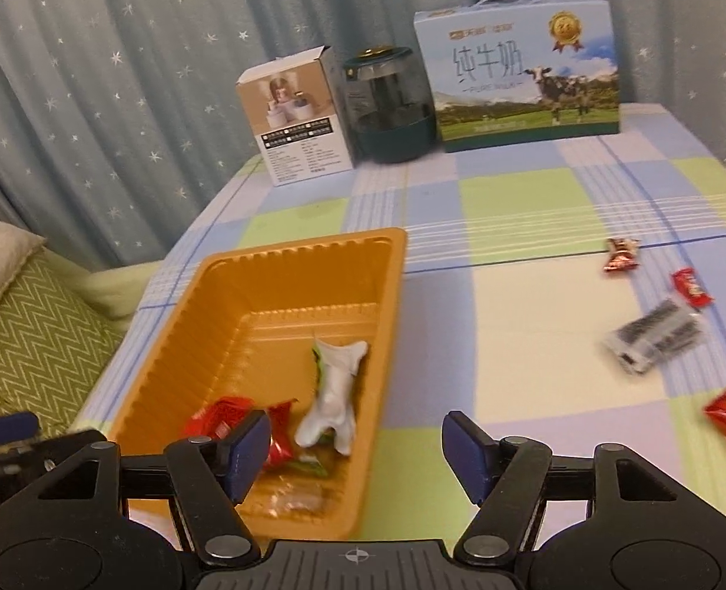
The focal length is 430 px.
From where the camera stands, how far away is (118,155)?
0.985 meters

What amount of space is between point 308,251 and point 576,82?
443 mm

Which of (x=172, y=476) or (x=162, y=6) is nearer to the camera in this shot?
(x=172, y=476)

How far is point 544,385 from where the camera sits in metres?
0.301

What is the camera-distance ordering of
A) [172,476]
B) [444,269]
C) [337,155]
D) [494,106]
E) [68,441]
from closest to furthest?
[172,476] → [68,441] → [444,269] → [494,106] → [337,155]

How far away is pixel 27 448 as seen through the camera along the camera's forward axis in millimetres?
143

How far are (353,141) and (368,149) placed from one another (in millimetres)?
46

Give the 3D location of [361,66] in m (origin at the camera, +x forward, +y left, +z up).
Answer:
(0.548, 0.001, 0.314)

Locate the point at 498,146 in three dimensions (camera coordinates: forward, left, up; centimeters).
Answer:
(59.1, -19.4, 21.4)

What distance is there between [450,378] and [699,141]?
539 millimetres

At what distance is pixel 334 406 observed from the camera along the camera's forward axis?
0.307 meters

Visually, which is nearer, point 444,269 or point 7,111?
point 444,269

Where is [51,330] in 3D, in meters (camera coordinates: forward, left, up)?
(0.913, 0.788, -0.080)

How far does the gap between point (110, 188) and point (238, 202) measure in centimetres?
61.4

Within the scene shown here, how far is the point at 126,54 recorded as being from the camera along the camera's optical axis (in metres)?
0.751

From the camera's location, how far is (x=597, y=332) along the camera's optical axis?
0.319 metres

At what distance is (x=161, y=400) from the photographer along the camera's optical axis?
338mm

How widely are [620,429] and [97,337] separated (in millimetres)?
1168

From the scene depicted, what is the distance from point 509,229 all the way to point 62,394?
1063 mm

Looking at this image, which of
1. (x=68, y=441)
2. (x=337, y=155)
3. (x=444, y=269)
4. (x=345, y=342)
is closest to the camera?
(x=68, y=441)

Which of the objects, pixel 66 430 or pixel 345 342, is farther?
pixel 66 430

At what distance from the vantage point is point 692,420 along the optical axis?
9.28 inches

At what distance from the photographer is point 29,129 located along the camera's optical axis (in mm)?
941
